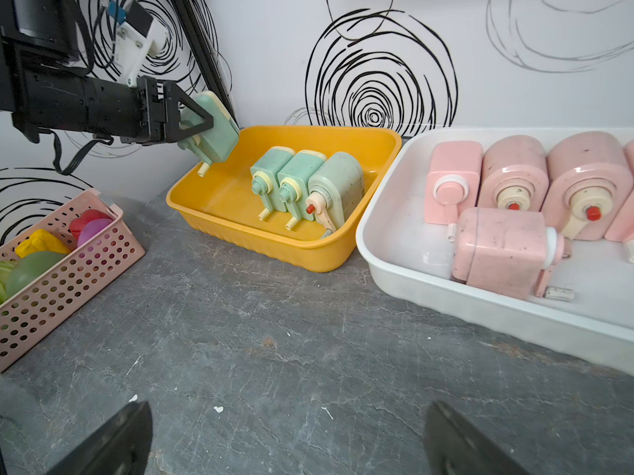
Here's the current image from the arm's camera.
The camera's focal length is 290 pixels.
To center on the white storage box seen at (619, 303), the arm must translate right.
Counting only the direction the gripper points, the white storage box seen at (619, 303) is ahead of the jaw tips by 5.9 inches.
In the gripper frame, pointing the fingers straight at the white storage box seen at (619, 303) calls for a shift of 11.8 inches to the right and 2.5 inches down.
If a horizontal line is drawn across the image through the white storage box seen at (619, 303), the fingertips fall below it.
